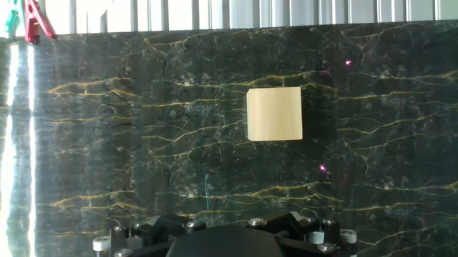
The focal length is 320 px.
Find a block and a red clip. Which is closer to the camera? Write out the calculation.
Block: pixel (274, 103), depth ≈ 36.9 cm
Red clip: pixel (36, 18), depth ≈ 41.0 cm
Comparison: 36.9 < 41.0
Closer to the camera: block
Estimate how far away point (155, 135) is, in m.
0.42
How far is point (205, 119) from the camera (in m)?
0.42
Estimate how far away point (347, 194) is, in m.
0.43
